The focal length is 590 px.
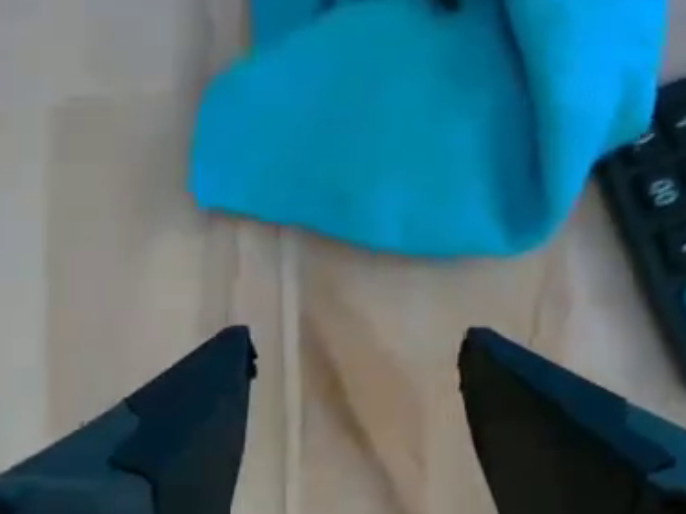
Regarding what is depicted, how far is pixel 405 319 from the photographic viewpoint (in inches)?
8.91

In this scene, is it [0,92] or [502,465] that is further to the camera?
[0,92]

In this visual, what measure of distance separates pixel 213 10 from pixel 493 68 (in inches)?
4.43

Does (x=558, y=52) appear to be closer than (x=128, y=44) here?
Yes

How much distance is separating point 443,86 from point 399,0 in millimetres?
35

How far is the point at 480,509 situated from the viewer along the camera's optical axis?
0.721ft

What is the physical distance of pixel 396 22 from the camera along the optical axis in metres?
0.209

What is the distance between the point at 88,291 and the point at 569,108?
179 millimetres

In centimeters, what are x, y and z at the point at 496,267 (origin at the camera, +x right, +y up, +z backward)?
(5.9, -0.4, -23.1)

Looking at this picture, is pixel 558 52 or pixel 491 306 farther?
pixel 491 306

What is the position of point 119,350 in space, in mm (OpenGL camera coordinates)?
(-83, -34, -216)

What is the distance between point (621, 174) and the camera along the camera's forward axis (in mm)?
227

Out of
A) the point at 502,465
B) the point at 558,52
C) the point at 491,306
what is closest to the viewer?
the point at 502,465

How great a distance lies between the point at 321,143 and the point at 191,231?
0.059 meters

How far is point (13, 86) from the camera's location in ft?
0.736

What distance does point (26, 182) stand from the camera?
220 mm

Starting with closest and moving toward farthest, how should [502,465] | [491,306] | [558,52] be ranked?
1. [502,465]
2. [558,52]
3. [491,306]

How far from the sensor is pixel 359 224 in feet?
0.695

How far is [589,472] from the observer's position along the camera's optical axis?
0.068 m

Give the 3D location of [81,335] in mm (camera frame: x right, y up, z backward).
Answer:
(-97, -29, -216)

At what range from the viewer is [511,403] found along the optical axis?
0.283ft

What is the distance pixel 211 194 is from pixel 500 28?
117mm

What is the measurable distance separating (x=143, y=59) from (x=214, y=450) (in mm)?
193
